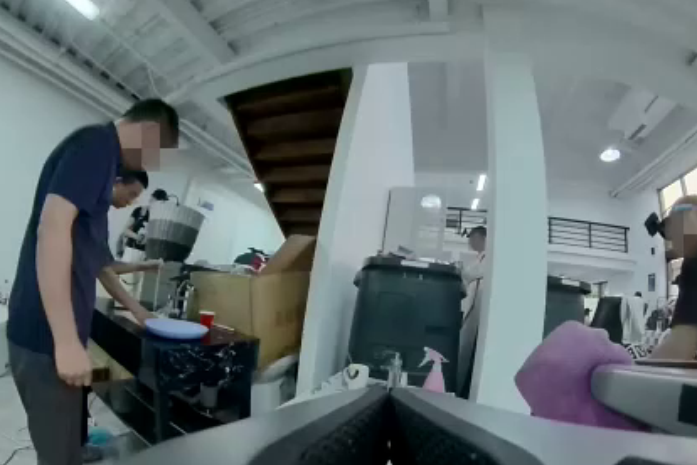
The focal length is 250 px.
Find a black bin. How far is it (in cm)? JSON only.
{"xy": [404, 312], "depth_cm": 123.5}
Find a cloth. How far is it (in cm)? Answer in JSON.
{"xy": [569, 374], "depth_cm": 14.4}
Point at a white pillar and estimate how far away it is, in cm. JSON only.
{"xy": [499, 238], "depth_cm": 95.0}
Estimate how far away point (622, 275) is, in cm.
472.3
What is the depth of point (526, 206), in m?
0.945
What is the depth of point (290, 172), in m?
2.549
